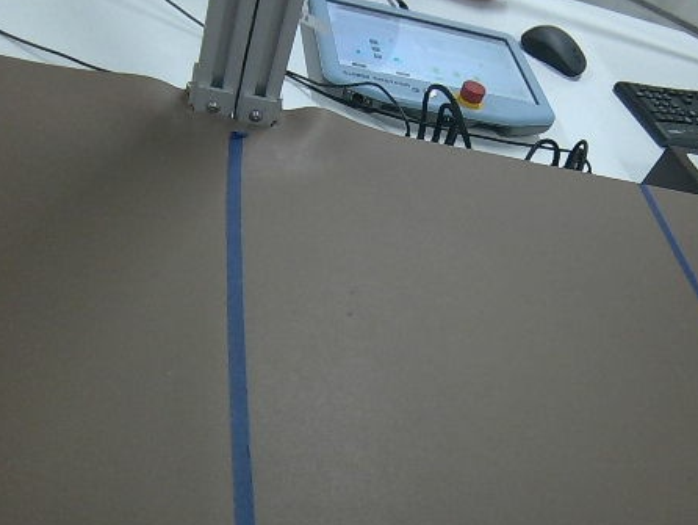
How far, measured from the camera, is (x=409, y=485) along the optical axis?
1.302 feet

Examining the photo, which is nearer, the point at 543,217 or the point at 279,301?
the point at 279,301

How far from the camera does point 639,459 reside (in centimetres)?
45.7

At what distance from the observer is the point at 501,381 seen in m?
0.471

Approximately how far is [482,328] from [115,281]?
0.793ft

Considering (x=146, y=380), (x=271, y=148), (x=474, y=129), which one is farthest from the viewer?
(x=474, y=129)

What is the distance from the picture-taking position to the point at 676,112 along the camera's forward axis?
3.530 ft

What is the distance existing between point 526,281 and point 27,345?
346 millimetres

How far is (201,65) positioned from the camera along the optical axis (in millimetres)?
546

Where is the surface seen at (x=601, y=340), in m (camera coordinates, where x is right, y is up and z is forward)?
(0.188, -0.058, 0.528)

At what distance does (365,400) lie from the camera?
429mm

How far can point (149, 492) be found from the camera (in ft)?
1.161

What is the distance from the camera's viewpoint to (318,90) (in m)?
0.838

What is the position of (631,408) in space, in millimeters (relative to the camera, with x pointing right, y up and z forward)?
(196, -101, 489)

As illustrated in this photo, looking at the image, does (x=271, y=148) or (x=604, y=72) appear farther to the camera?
(x=604, y=72)

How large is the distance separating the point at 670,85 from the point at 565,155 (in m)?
0.421

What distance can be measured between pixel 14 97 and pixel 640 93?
0.882m

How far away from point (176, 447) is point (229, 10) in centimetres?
30.3

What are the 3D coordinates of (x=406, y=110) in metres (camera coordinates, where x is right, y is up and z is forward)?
(0.066, 0.172, 0.836)

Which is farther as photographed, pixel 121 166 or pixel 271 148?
pixel 271 148

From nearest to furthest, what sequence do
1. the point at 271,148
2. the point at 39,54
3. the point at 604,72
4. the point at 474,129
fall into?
the point at 271,148 → the point at 39,54 → the point at 474,129 → the point at 604,72

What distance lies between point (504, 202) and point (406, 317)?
18.0 centimetres

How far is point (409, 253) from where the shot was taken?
53.3 centimetres
